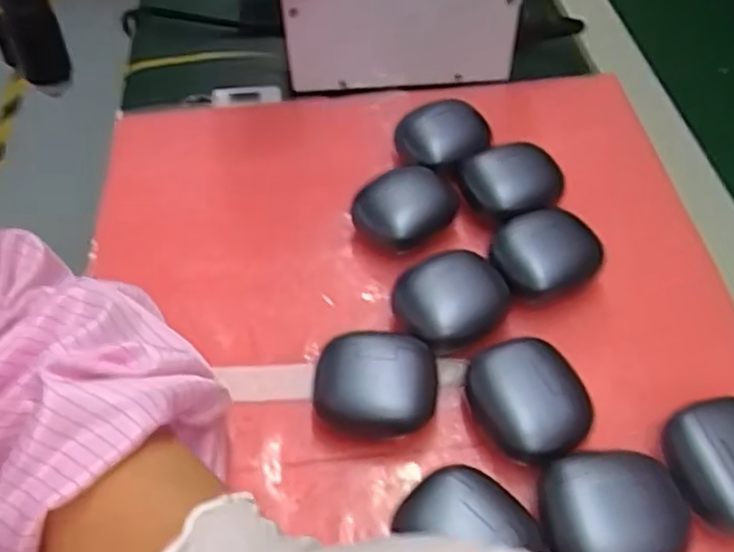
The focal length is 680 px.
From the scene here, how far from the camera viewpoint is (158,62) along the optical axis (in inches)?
20.20

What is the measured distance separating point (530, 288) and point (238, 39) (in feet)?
1.080

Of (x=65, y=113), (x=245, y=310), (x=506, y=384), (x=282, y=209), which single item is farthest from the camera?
(x=65, y=113)

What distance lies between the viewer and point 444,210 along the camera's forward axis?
37.9 centimetres

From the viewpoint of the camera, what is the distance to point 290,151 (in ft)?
1.437

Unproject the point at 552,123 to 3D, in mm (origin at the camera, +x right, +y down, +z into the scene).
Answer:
(124, -102, 454)

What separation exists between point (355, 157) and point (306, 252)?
85 mm

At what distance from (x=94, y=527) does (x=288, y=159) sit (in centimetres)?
26.6

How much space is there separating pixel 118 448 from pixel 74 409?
2.0 cm

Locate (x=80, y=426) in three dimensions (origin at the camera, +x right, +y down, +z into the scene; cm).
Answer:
(-9.7, 5.1, 23.1)

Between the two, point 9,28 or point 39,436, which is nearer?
point 39,436

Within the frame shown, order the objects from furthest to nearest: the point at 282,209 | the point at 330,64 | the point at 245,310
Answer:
the point at 330,64 > the point at 282,209 > the point at 245,310

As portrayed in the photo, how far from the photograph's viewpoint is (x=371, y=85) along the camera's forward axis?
1.558 feet

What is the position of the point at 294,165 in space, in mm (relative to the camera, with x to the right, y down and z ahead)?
(-46, -70, 433)

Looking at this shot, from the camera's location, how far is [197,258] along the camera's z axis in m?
0.391

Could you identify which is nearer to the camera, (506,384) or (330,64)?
(506,384)

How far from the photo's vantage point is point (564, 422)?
0.294 meters

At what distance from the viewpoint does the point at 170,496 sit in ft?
0.746

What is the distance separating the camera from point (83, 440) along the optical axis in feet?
0.761

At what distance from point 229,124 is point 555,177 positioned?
216mm

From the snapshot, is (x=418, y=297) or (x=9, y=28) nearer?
(x=418, y=297)

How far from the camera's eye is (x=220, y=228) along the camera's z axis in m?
0.404

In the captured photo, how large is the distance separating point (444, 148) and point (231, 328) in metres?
0.166
